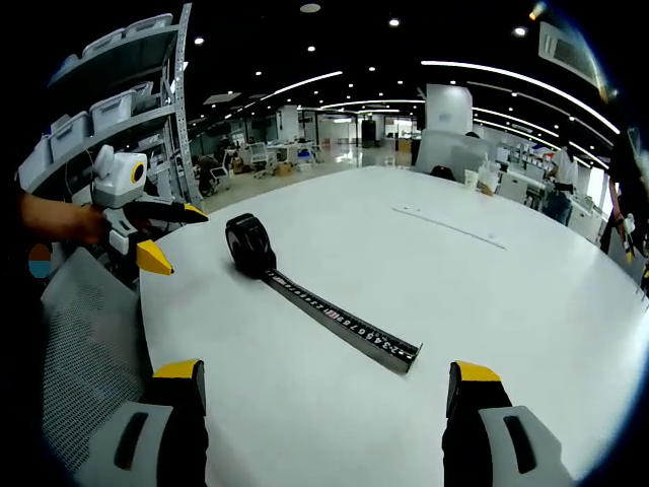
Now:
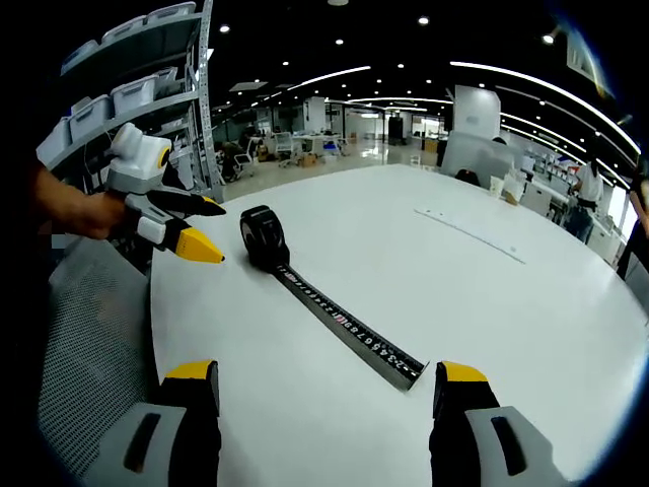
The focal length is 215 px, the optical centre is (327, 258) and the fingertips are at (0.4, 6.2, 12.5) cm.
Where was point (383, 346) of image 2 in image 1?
[377, 335]
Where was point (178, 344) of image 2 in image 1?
[172, 353]
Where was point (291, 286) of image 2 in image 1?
[280, 289]
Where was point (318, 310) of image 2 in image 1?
[309, 309]
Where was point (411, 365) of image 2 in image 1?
[406, 349]
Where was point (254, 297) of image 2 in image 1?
[242, 302]
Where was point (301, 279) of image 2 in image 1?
[290, 281]
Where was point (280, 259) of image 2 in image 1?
[267, 264]
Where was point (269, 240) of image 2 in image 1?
[255, 246]
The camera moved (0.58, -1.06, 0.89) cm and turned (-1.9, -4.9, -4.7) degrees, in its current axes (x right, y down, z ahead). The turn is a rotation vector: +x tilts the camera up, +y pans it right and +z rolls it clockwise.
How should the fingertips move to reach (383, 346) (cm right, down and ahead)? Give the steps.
Match in image 1: (377, 335)
Lens distortion: too large to triangulate
Depth ≈ 18.8 cm
Right of the camera ≈ 5.3 cm
Down from the camera ≈ 8.4 cm
From the fingertips = (right, down, depth) - fingertips = (5.3, 8.4, 18.8) - (0.4, 6.2, 12.5) = (4.9, 2.2, 6.3) cm
Would the fingertips close on that exact spot? no
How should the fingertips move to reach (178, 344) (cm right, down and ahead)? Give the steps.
Match in image 1: (172, 353)
Lens distortion: too large to triangulate
Depth ≈ 19.6 cm
Right of the camera ≈ -17.7 cm
Down from the camera ≈ 10.2 cm
From the fingertips = (right, down, depth) - fingertips = (-17.7, 10.2, 19.6) - (0.4, 6.2, 12.5) = (-18.1, 4.0, 7.1) cm
Would the fingertips close on that exact spot? no
